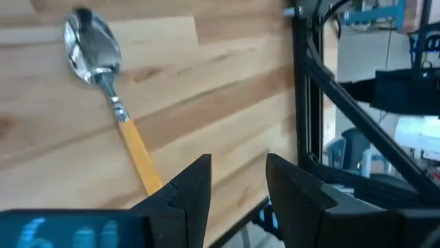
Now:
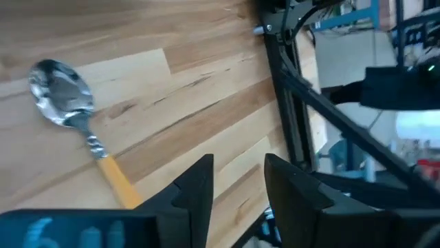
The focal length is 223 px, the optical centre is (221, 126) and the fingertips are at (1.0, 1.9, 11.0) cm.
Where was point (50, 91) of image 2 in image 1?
[83, 41]
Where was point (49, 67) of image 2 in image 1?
[84, 13]
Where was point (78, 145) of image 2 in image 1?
[101, 103]
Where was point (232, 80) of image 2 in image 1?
[255, 61]
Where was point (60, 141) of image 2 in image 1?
[84, 98]
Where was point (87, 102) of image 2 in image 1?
[117, 60]
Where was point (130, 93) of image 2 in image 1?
[156, 58]
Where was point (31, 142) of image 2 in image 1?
[57, 94]
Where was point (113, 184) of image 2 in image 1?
[131, 150]
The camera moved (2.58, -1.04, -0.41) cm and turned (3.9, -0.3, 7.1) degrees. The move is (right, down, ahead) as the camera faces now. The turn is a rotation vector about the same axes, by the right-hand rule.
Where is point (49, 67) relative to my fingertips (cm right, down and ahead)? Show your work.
Match in image 1: (84, 13)
Lens distortion: small
Corrected for the turn = (84, 13) rotated by (-3.9, 0.3, -7.1) degrees = (78, 49)
Parallax in x = 78 - 49 = 29 px
Pixels from centre = 78 - 221 = -143 px
Depth = (focal length * move right - pixels from centre * move ahead) / parallax = (223 * 2.58 - (-143) * (-0.41)) / 29 = (575.34 - 58.63) / 29 = 516.71 / 29 = 17.8 cm
Right of the camera: about -14.0 cm
Down from the camera: about -4.8 cm
From the fingertips = (right, down, depth) - fingertips = (-14.0, -4.8, 17.8) - (1.0, 1.9, 11.0) = (-15.0, -6.7, 6.8) cm
Is that point where the fingertips would close? no
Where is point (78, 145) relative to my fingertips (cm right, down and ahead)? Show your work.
Match in image 1: (101, 103)
Lens distortion: small
Corrected for the turn = (101, 103) rotated by (-3.9, 0.3, -7.1) degrees = (102, 133)
Parallax in x = 102 - 78 = 24 px
Pixels from centre = 102 - 221 = -119 px
Depth = (focal length * move right - pixels from centre * move ahead) / parallax = (223 * 2.58 - (-119) * (-0.41)) / 24 = (575.34 - 48.79) / 24 = 526.55 / 24 = 21.9 cm
Right of the camera: about -14.3 cm
Down from the camera: about 1.9 cm
From the fingertips = (right, down, depth) - fingertips = (-14.3, 1.9, 21.9) - (1.0, 1.9, 11.0) = (-15.3, 0.0, 10.9) cm
Is that point where the fingertips would close? no
